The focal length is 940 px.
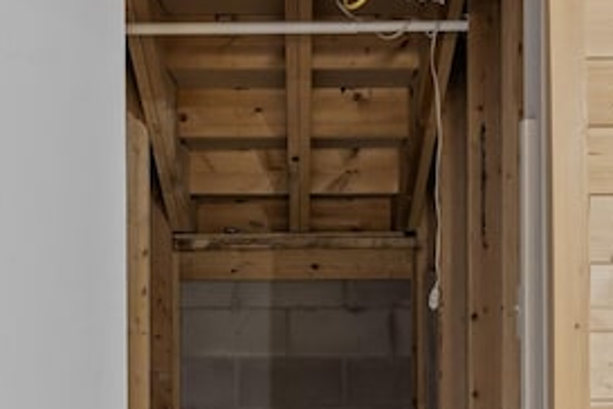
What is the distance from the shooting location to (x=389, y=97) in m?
3.15

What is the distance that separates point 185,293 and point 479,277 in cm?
166

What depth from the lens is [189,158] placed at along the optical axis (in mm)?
3398

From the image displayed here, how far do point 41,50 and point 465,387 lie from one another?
1801 mm

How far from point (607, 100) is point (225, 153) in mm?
1932

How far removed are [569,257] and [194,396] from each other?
2477mm

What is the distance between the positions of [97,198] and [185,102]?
1.68 meters

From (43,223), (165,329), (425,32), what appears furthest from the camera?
(165,329)

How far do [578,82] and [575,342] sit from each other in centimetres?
45

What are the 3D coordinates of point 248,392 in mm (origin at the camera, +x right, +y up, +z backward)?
(-235, -761, -3816)

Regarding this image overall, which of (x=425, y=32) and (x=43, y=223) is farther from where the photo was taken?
(x=425, y=32)

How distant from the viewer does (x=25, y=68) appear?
4.27 feet

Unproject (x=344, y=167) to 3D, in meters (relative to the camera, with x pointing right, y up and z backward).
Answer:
(0.14, 0.13, -3.41)

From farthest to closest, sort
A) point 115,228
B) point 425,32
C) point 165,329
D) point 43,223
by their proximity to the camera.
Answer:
point 165,329, point 425,32, point 115,228, point 43,223

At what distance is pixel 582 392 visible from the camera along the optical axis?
162 centimetres

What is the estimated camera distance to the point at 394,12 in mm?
2855

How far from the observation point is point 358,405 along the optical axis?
12.4ft

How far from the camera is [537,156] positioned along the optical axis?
1737 millimetres

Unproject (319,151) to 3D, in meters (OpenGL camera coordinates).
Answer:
(0.05, 0.19, -3.37)

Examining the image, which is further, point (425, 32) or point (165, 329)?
point (165, 329)

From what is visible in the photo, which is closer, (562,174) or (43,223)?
(43,223)

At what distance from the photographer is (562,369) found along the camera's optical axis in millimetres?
1619

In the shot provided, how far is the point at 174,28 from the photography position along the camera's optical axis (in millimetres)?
2564
